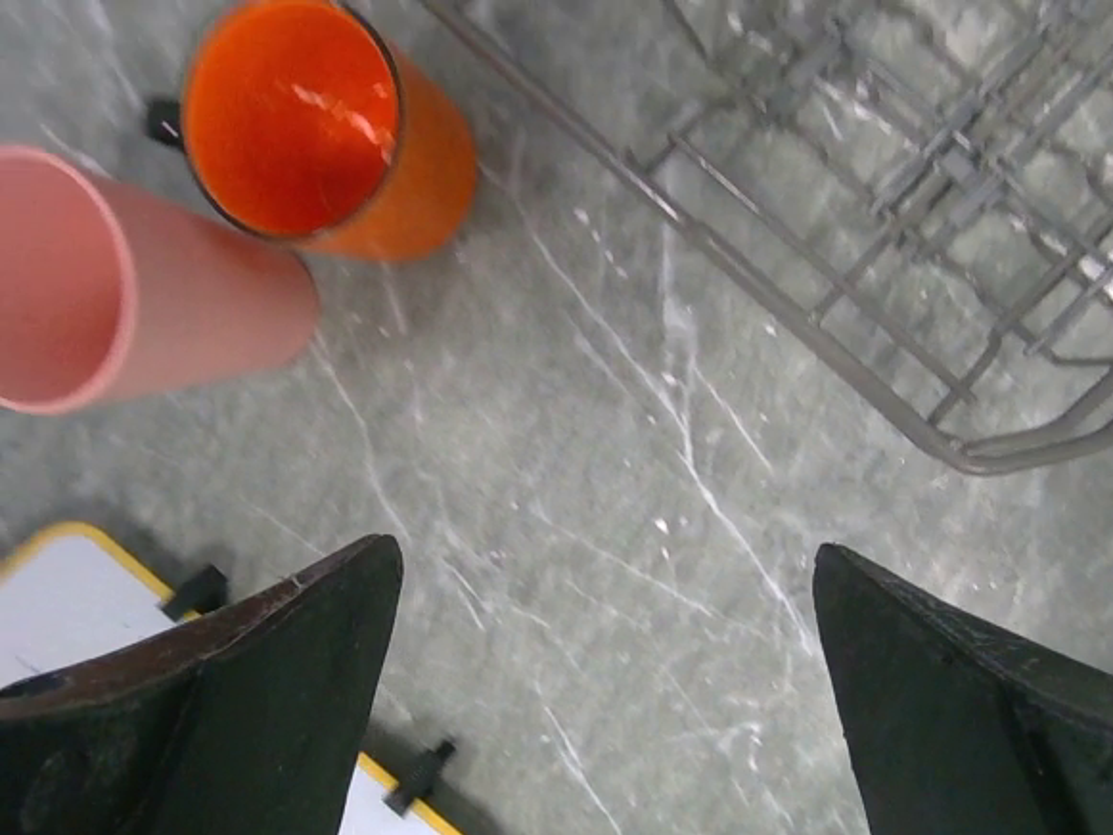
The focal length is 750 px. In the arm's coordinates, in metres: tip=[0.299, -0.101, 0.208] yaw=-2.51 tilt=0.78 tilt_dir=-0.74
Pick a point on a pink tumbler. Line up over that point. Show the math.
Pink tumbler: pixel (135, 295)
Spot straight below the gripper: (706, 459)
Gap right in the picture ≈ -0.173 m
Gap up in the picture ≈ 0.063 m
Picture right, in the arm's axes = (cos(yaw), sin(yaw)) = (cos(-2.51), sin(-2.51)) = (-0.807, -0.590)
Picture up, in the arm's axes = (-sin(yaw), cos(yaw)) = (0.590, -0.807)
Move = gap right * picture right + gap up * picture up = -0.173 * (-0.807, -0.590) + 0.063 * (0.590, -0.807) = (0.177, 0.051) m
Target = tip + move = (0.299, -0.101) + (0.177, 0.051) = (0.476, -0.050) m
Length of the move = sqrt(0.177^2 + 0.051^2) = 0.184 m
Lined up before moving (within 0.02 m)? 0.184 >= 0.02, so no
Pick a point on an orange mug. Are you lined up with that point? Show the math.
Orange mug: pixel (317, 138)
Spot straight below the gripper: (706, 459)
Gap right in the picture ≈ -0.171 m
Gap up in the picture ≈ 0.144 m
Picture right, in the arm's axes = (cos(yaw), sin(yaw)) = (cos(-2.51), sin(-2.51)) = (-0.807, -0.590)
Picture up, in the arm's axes = (-sin(yaw), cos(yaw)) = (0.590, -0.807)
Move = gap right * picture right + gap up * picture up = -0.171 * (-0.807, -0.590) + 0.144 * (0.590, -0.807) = (0.223, -0.015) m
Target = tip + move = (0.299, -0.101) + (0.223, -0.015) = (0.522, -0.116) m
Length of the move = sqrt(0.223^2 + (-0.015)^2) = 0.224 m
Lined up (within 0.02 m)? 0.224 >= 0.02, so no
